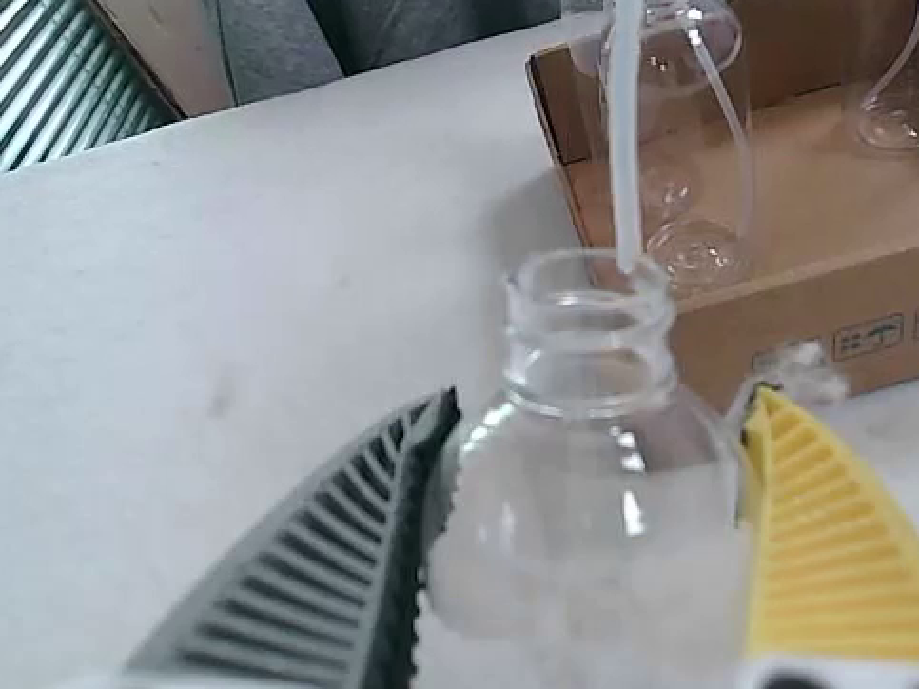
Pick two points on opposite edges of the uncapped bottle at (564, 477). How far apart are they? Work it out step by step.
Physical size: about 4.2 cm
Opposite edges: (437, 471), (743, 487)
Apparent size = sqrt((743 - 437)^2 + (487 - 471)^2) = 306 px
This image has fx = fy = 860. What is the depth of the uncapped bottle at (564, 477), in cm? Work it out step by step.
Depth = focal length * physical size / apparent size = 860 * 4.2 / 306 = 11.8 cm
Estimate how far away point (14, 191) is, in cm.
45.2
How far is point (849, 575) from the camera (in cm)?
9.3
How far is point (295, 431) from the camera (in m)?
0.280
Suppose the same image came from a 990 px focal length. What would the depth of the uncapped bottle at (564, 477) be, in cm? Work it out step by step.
Depth = focal length * physical size / apparent size = 990 * 4.2 / 306 = 13.6 cm
